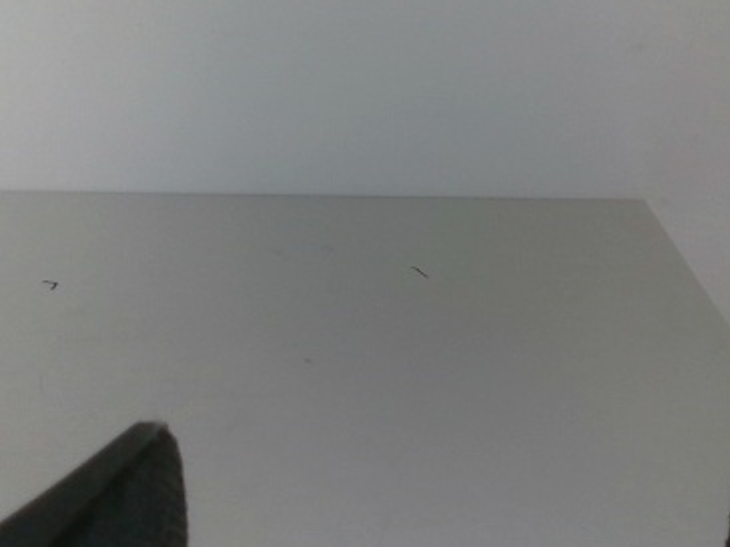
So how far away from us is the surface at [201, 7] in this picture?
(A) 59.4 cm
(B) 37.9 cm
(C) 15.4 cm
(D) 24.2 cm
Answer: A
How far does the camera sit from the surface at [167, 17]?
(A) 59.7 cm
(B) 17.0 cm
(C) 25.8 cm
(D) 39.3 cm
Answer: A
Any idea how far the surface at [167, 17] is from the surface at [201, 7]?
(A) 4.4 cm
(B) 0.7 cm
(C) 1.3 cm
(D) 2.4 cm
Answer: D
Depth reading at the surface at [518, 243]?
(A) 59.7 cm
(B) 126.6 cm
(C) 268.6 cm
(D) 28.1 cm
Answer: A
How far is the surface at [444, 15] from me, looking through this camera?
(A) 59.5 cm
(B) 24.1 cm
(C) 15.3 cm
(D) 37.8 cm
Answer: A
